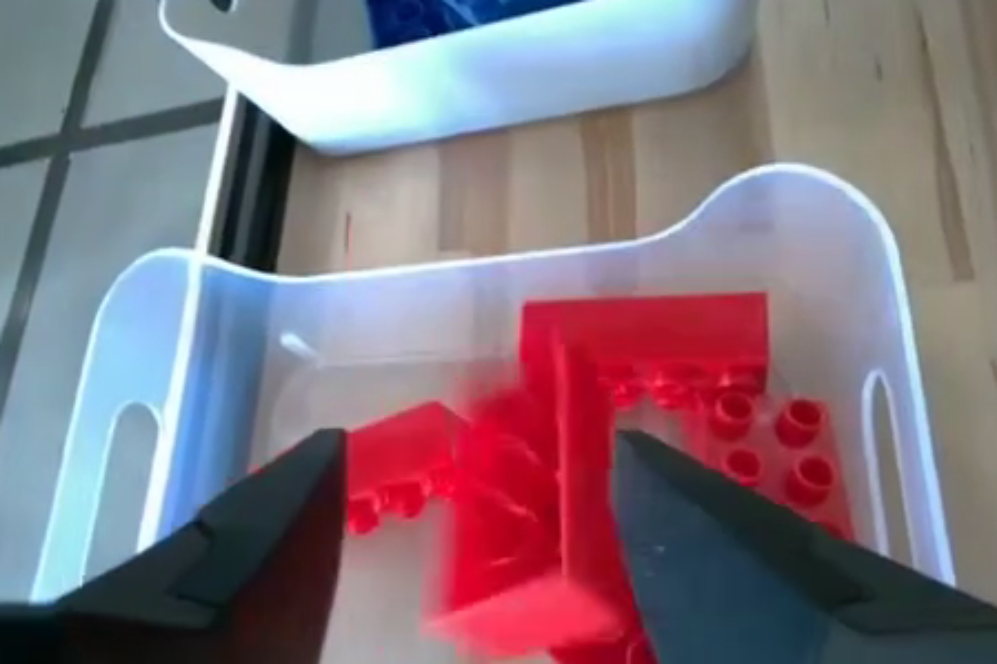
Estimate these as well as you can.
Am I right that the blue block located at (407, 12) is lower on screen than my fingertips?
No.

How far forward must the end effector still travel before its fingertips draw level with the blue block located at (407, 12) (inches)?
About 8.1 in.

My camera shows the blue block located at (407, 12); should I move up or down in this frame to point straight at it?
Up.

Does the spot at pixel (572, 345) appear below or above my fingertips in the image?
Above.

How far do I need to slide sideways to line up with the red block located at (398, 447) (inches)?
Left: 0.7 in.

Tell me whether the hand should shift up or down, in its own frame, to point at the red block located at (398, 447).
Down.

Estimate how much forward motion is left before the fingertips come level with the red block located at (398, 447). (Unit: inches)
About 3.5 in.

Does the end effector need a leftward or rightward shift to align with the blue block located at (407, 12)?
Left.

